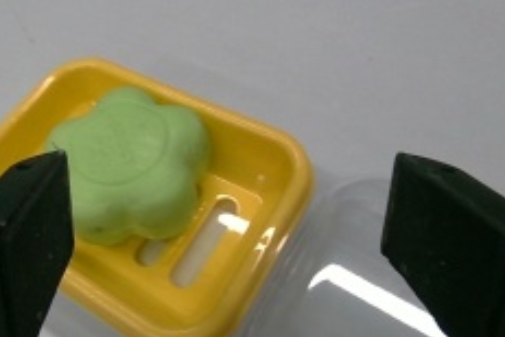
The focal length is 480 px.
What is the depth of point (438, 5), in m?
0.261
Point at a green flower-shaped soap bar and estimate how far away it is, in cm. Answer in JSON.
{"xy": [130, 160], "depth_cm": 17.3}
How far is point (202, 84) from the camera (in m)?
0.252
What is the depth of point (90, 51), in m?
0.278
